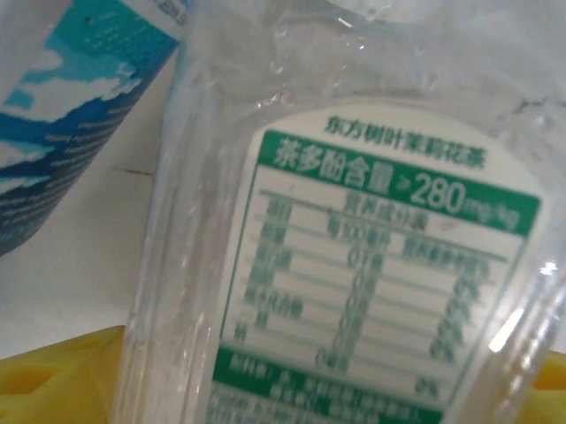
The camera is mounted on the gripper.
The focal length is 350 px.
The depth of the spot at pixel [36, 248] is 10.3 centimeters.
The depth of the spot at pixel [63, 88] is 5.1 centimeters.
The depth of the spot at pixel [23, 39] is 4.5 centimeters.
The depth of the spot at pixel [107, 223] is 10.0 centimeters.
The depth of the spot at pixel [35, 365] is 7.0 centimeters.
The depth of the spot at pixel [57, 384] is 6.2 centimeters.
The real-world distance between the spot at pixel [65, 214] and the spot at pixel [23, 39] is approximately 6.6 centimeters.
